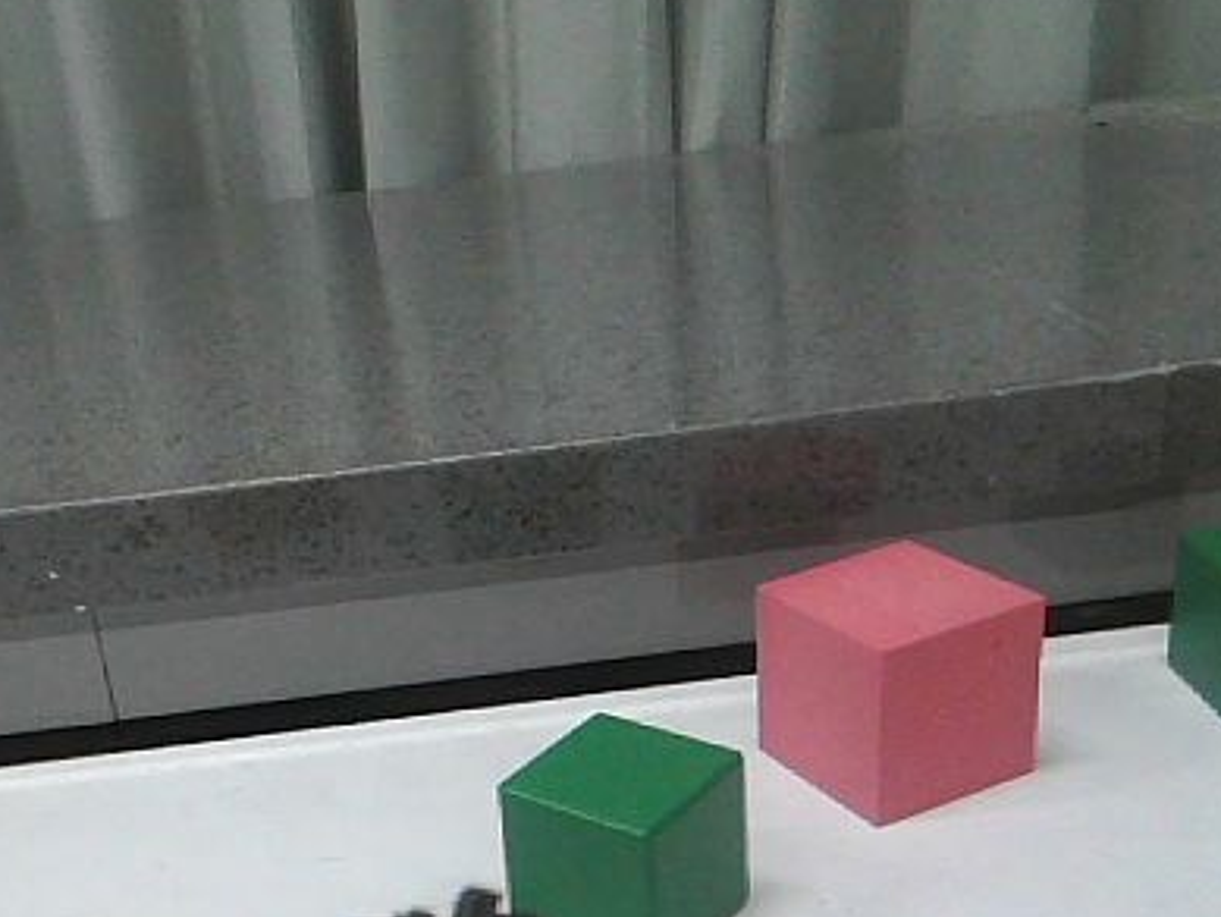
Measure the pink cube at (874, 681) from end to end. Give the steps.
True size ≈ 8.2 cm
Opposite edges: (761, 681), (1037, 681)
Size in pixels = 1037 - 761 = 276 px
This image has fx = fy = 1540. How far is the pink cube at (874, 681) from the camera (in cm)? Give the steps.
Depth = focal length · true size / size in pixels = 1540 · 8.2 / 276 = 45.8 cm
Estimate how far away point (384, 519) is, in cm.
52.2
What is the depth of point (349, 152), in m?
1.114
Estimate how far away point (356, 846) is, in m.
0.485
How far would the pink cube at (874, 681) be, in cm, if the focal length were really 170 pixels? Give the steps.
Depth = focal length · true size / size in pixels = 170 · 8.2 / 276 = 5.1 cm
